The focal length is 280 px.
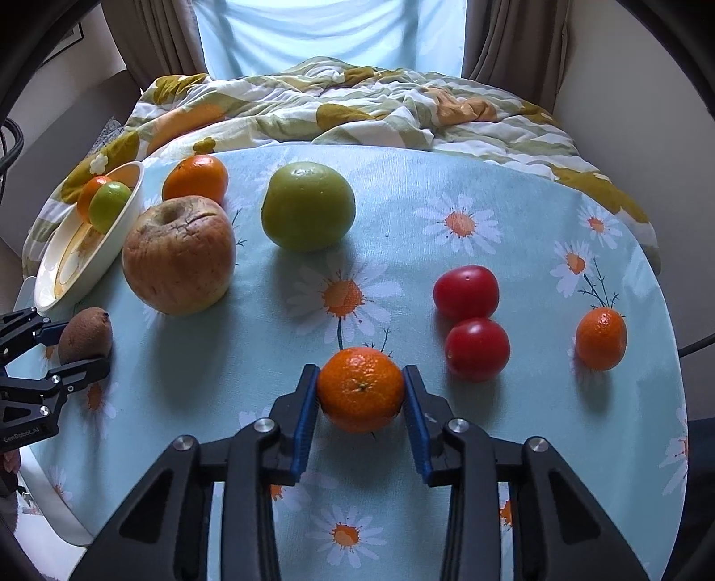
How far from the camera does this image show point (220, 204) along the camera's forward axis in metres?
0.19

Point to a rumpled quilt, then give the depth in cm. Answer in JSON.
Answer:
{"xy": [358, 103], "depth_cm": 64.8}

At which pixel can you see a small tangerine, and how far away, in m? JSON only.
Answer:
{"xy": [361, 389], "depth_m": 0.096}

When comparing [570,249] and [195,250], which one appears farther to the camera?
[570,249]

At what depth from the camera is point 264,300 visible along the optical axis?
0.509 ft

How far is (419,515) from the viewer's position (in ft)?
0.33

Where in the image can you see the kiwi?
(85, 335)

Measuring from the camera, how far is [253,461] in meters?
0.06

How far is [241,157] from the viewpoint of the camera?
0.760ft

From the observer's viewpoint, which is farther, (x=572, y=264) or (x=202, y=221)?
(x=572, y=264)

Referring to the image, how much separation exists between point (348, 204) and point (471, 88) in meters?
1.05

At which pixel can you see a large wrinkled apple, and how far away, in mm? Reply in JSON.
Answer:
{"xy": [179, 255], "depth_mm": 106}

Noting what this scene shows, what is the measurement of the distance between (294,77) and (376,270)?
0.97 m

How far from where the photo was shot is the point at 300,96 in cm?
60.5

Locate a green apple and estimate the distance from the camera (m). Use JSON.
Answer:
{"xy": [307, 206], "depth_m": 0.134}

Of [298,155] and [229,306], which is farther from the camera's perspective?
[298,155]

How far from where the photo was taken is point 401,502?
104mm

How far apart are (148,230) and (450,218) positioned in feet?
0.61

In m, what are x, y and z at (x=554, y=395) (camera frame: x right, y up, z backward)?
(0.111, -0.051, -0.120)

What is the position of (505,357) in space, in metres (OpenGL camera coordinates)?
(0.068, -0.024, -0.112)

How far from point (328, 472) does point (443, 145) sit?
2.196 feet

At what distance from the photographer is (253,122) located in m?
0.54
